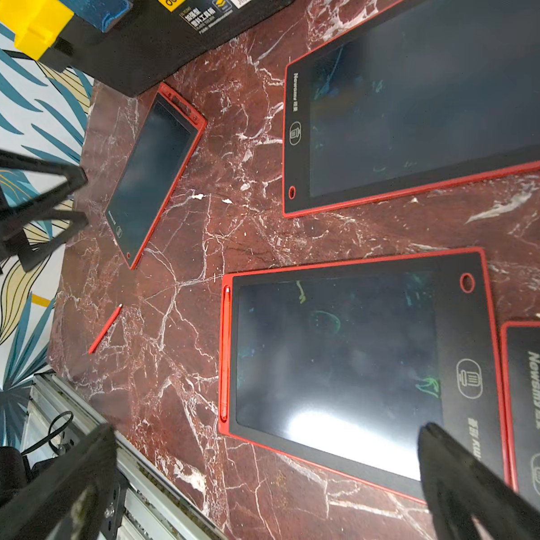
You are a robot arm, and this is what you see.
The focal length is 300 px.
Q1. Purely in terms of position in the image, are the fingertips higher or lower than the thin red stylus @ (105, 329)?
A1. Lower

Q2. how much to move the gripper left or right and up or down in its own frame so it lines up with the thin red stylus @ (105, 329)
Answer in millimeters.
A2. 248 mm left, 202 mm down

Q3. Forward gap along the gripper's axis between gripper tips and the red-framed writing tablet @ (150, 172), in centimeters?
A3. 38.3 cm

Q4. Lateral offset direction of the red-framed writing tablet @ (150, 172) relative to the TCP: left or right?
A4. Left

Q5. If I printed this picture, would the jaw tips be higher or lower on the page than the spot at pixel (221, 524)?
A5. Higher

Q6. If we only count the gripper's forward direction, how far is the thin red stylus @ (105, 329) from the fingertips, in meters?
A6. 0.314 m

